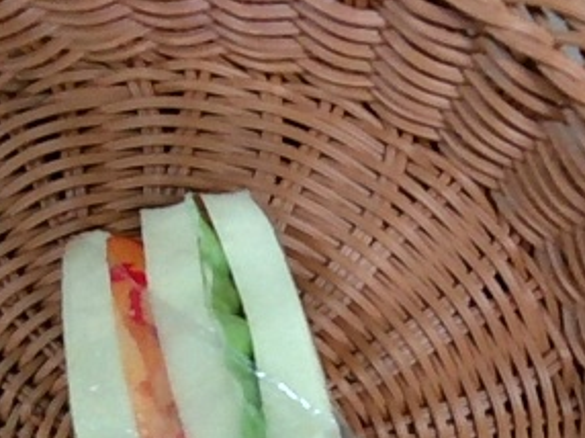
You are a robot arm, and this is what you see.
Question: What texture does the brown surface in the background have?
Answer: It has a woven, wicker-like texture with overlapping strands.

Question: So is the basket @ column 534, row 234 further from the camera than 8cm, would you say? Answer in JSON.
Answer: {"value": true}

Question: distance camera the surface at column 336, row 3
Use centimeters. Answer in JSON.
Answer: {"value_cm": 17.2}

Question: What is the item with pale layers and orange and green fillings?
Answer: A sandwich

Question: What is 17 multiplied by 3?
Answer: 51

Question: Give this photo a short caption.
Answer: Wrapped sandwich in a wicker basket

